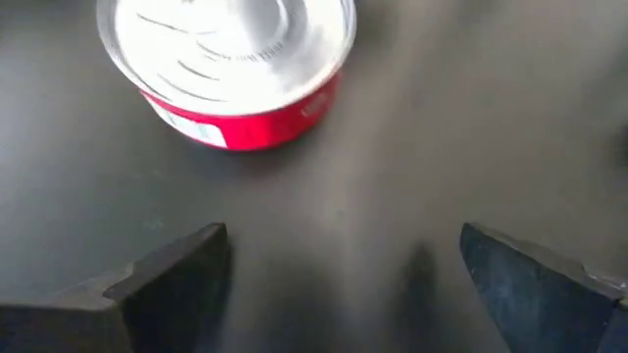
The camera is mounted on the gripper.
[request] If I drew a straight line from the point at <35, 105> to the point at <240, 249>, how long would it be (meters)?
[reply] 0.100 meters or so.
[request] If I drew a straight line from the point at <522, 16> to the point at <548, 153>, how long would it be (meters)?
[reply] 0.078 meters or so.
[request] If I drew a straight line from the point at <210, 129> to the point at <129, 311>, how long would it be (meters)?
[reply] 0.064 meters or so.
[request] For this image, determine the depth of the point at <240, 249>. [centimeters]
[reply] The camera is 11.7 centimeters from the point at <240, 249>.
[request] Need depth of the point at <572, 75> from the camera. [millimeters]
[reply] The camera is 157 millimeters from the point at <572, 75>.
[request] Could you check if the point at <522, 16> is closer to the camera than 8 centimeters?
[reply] no
